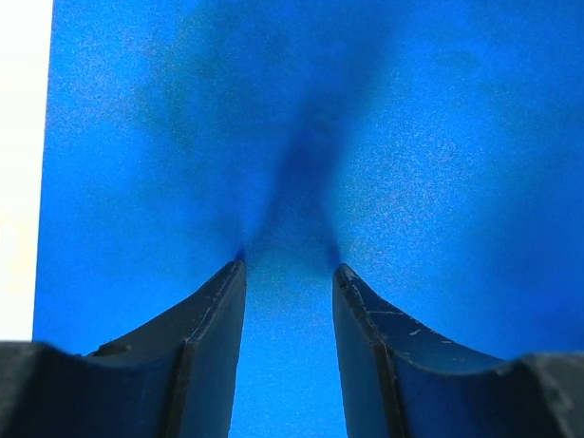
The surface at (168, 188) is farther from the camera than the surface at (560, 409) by 10.5 centimetres.
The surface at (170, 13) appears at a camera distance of 11.4 centimetres.
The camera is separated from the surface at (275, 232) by 14.6 centimetres.
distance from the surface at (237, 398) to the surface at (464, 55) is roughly 16.1 centimetres
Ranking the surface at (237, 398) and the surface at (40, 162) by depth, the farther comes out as the surface at (237, 398).
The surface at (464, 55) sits 12.4 centimetres from the camera.
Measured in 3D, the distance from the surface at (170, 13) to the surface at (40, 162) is 6.3 centimetres.
